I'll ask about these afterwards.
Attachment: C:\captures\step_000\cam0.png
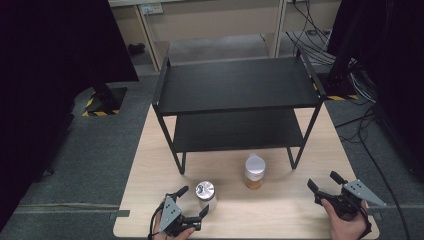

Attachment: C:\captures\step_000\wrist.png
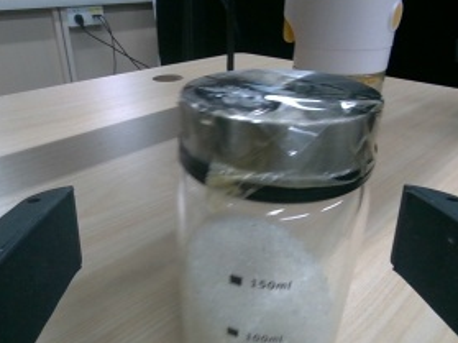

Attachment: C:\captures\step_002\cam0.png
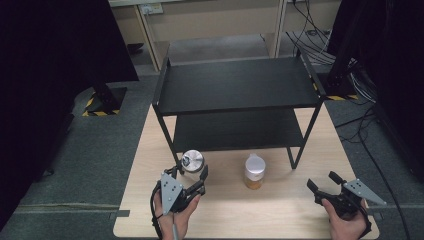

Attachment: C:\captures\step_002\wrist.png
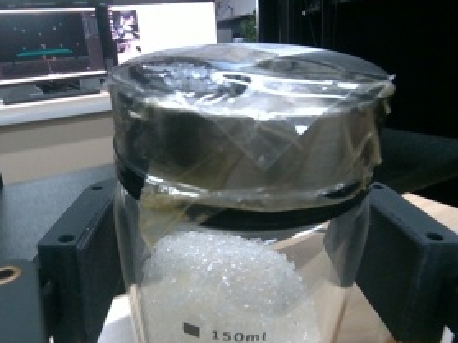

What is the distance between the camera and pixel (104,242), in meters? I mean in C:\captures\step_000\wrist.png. 0.230 meters.
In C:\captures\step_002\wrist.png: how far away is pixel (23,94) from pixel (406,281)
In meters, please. 1.729 meters.
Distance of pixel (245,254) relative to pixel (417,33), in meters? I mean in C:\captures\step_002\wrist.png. 1.176 meters.
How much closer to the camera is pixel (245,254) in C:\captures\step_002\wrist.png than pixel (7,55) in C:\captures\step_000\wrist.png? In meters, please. 1.102 meters.
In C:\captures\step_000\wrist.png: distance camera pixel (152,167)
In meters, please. 0.328 meters.
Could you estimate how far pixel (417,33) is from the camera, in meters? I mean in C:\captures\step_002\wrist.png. 1.041 meters.
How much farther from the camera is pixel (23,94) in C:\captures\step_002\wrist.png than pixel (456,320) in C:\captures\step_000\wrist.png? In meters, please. 1.410 meters.
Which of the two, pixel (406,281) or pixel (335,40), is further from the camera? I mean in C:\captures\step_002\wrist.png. Pixel (335,40).
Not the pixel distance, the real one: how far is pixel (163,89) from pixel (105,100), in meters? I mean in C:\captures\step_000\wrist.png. 0.102 meters.
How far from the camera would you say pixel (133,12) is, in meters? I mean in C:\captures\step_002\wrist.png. 1.736 meters.
